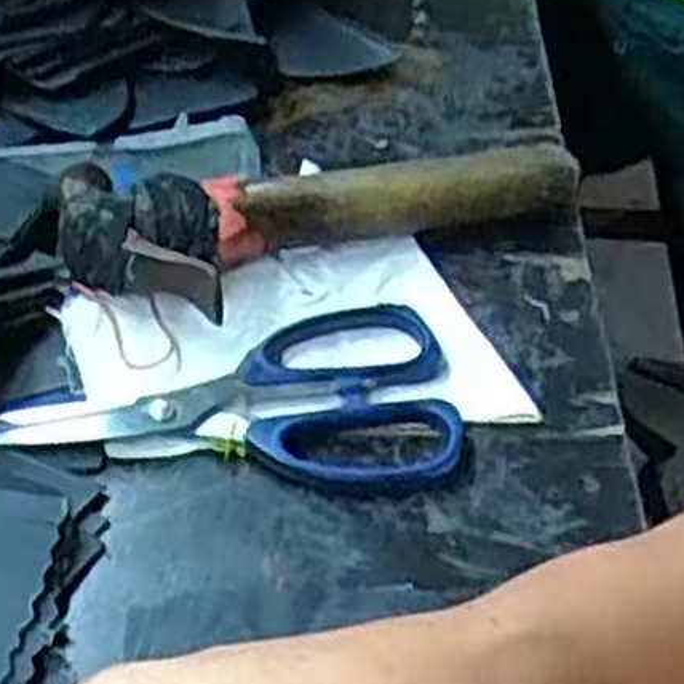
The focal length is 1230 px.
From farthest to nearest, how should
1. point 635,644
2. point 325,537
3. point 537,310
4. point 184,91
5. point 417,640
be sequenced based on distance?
point 184,91 → point 537,310 → point 325,537 → point 635,644 → point 417,640

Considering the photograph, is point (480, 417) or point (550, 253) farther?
point (550, 253)

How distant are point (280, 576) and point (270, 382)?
8.3 cm

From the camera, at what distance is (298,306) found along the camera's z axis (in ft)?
1.643

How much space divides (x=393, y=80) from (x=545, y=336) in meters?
0.187

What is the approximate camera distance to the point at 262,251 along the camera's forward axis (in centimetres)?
50.0

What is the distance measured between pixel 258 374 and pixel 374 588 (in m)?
0.101

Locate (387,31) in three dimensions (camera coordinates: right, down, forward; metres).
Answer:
(0.024, -0.164, 0.662)

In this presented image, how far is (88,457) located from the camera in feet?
1.479

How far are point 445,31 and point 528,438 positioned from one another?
276mm

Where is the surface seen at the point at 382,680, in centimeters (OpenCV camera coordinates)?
(0.8, 6.7, 24.1)

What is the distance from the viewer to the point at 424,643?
0.253 metres

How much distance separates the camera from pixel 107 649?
400 mm

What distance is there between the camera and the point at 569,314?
1.674 feet

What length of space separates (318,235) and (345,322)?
43 millimetres

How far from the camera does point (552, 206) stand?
0.535m

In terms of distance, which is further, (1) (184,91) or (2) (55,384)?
(1) (184,91)

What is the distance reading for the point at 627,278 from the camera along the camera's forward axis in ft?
4.751

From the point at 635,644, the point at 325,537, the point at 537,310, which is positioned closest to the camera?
the point at 635,644

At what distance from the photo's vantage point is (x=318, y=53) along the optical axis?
631mm

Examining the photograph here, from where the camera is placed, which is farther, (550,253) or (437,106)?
(437,106)

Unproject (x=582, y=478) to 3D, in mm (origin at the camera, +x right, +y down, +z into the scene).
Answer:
(88, 50, 452)

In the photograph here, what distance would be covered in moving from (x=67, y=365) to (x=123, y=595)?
0.100 meters
